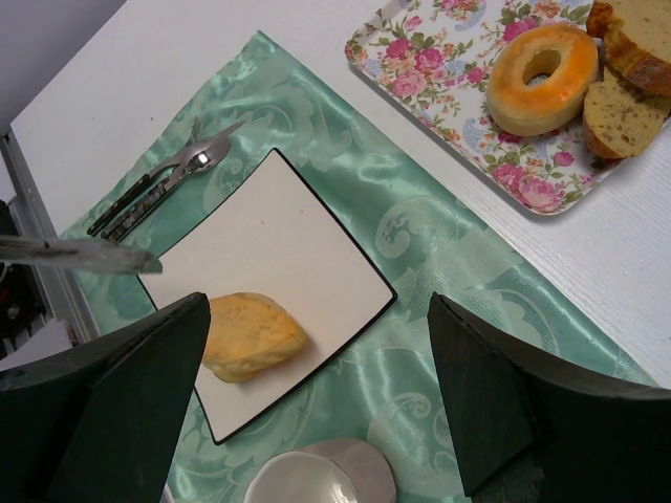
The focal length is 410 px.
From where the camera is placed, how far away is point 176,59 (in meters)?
0.571

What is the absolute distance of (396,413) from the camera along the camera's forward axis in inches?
13.32

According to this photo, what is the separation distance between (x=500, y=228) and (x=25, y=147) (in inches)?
28.40

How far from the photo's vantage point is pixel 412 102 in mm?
416

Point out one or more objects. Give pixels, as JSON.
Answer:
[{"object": "ring pastry", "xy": [540, 73]}]

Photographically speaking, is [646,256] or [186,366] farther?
[646,256]

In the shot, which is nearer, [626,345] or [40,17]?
[626,345]

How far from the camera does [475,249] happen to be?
0.349 metres

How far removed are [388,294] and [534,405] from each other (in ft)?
0.908

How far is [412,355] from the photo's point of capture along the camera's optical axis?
0.347 metres

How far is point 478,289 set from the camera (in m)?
0.340

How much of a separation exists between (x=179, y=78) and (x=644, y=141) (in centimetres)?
53.6

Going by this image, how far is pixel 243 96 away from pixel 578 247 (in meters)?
0.398

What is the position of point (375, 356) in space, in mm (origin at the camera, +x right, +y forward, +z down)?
(35, 356, 86)

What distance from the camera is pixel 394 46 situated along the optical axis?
1.448 feet

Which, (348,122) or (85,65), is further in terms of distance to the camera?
(85,65)

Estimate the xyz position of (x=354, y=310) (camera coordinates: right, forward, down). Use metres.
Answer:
(0.017, 0.365, 0.047)

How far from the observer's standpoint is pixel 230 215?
44.5cm
